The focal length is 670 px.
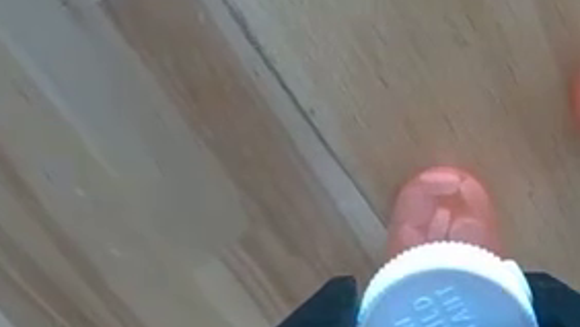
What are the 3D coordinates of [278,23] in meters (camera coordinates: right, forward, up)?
(-0.002, 0.142, 0.029)

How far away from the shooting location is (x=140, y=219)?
317 millimetres

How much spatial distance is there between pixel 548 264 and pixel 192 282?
0.205 meters

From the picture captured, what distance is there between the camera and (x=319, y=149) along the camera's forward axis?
0.300m

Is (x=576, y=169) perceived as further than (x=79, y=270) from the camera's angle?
No

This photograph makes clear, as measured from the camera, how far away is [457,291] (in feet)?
0.285

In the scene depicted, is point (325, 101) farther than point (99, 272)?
No

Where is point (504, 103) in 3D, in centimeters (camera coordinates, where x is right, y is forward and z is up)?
(4.7, 14.1, 1.3)

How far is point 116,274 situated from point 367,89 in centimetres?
21.7

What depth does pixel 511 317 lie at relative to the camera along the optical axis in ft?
0.284

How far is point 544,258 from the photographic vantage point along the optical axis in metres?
0.151

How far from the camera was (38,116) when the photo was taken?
308mm

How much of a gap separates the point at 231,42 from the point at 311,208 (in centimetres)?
8.2

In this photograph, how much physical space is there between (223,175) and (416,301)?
224mm

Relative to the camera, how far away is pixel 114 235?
32.0 centimetres

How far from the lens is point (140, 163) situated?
12.17 inches

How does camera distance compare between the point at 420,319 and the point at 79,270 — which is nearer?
the point at 420,319

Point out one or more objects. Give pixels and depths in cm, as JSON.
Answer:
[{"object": "red-pink bottle", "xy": [437, 202], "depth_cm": 14.4}]
